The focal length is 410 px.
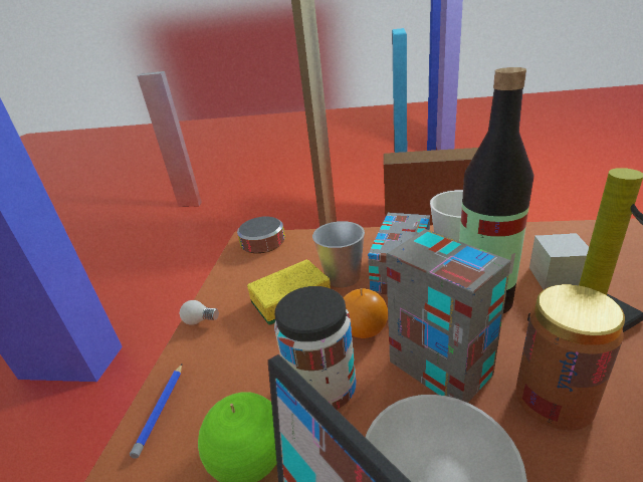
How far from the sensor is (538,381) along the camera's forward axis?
0.389m

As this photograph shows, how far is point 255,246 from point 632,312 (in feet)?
1.817

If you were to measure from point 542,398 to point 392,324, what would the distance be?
0.519 feet

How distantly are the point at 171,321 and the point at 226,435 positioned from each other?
5.103 ft

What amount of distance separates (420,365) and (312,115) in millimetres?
1459

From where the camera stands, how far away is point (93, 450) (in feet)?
4.256

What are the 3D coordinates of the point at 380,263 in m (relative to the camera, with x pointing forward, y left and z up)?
(0.584, -0.083, -0.032)

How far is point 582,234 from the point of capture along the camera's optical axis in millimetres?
689

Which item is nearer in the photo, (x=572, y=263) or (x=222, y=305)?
(x=572, y=263)

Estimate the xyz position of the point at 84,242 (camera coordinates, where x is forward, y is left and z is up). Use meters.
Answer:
(2.535, 1.449, -0.009)

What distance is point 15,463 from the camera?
50.70 inches

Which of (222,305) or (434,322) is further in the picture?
(222,305)

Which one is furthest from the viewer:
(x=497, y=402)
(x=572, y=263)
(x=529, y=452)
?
(x=572, y=263)

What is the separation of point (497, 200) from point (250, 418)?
344 mm

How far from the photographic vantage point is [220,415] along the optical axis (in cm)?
37.5

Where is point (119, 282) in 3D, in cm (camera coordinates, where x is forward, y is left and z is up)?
(210.7, 103.1, -21.2)

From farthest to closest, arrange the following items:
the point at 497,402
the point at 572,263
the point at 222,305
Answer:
1. the point at 222,305
2. the point at 572,263
3. the point at 497,402

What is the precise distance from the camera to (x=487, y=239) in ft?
1.615

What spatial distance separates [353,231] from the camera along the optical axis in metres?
0.645

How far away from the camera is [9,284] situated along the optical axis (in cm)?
132.5

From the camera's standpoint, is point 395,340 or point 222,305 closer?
point 395,340

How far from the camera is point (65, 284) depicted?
1402 millimetres

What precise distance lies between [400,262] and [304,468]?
217mm
